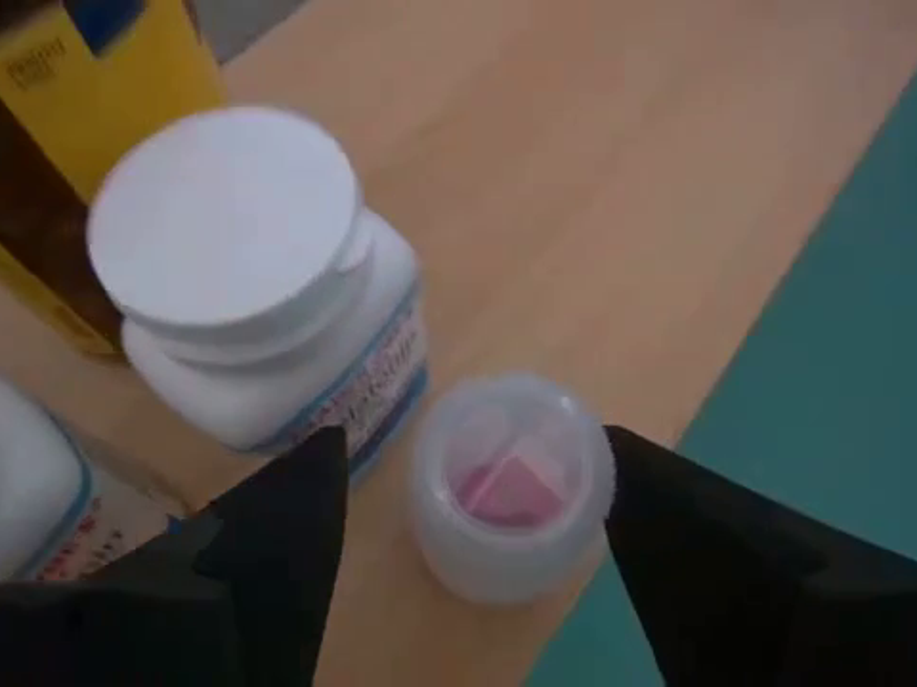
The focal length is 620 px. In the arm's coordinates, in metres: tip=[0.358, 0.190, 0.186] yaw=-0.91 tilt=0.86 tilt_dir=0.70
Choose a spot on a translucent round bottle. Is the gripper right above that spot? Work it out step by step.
Translucent round bottle: pixel (511, 483)
Where the gripper would land: (473, 456)
Gap right in the picture ≈ 0.005 m
Gap up in the picture ≈ -0.008 m
Picture right, in the arm's axes = (cos(yaw), sin(yaw)) = (cos(-0.91), sin(-0.91)) = (0.614, -0.790)
Picture up, in the arm's axes = (-sin(yaw), cos(yaw)) = (0.790, 0.614)
Move = gap right × picture right + gap up × picture up = 0.005 × (0.614, -0.790) + (-0.008) × (0.790, 0.614) = (-0.003, -0.009) m
New position = tip + move = (0.358, 0.190) + (-0.003, -0.009) = (0.355, 0.181) m
Distance to move = √((-0.003)² + (-0.009)²) = 0.009 m
Lined up (within 0.02 m)? 0.009 < 0.02, so yes
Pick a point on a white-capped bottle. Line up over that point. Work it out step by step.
White-capped bottle: pixel (249, 287)
Where the gripper would land: (473, 456)
Gap right in the picture ≈ -0.031 m
Gap up in the picture ≈ 0.011 m
Picture right, in the arm's axes = (cos(yaw), sin(yaw)) = (cos(-0.91), sin(-0.91)) = (0.614, -0.790)
Picture up, in the arm's axes = (-sin(yaw), cos(yaw)) = (0.790, 0.614)
Move = gap right × picture right + gap up × picture up = -0.031 × (0.614, -0.790) + 0.011 × (0.790, 0.614) = (-0.010, 0.031) m
New position = tip + move = (0.358, 0.190) + (-0.010, 0.031) = (0.348, 0.221) m
Distance to move = √((-0.010)² + 0.031²) = 0.033 m
Lined up before the move (within 0.02 m)? 0.033 ≥ 0.02, so no
